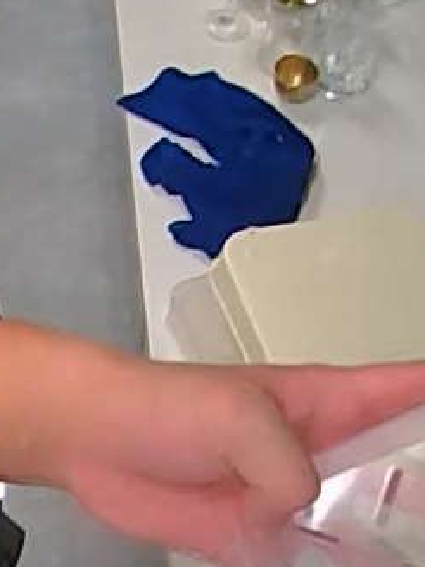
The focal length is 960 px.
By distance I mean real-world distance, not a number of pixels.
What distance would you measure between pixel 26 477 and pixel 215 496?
7.6 cm

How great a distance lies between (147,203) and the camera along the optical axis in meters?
0.859

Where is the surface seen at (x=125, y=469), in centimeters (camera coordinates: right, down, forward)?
(-3.2, 6.8, 35.1)

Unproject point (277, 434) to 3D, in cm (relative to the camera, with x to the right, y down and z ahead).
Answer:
(2.1, 5.1, 32.5)

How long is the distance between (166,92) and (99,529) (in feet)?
2.515

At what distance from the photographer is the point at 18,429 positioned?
36.8 centimetres

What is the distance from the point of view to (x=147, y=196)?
2.836 feet

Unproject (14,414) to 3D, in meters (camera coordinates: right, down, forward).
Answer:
(-0.076, 0.050, 0.366)

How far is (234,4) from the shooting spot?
3.137 feet

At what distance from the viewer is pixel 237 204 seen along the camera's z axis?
2.711 feet

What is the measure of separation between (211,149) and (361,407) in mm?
539

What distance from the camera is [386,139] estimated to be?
3.018 feet

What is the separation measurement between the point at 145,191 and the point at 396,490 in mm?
532

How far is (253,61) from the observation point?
96.0 cm

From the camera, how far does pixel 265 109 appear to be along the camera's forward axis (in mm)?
884

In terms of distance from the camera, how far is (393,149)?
91.4 centimetres
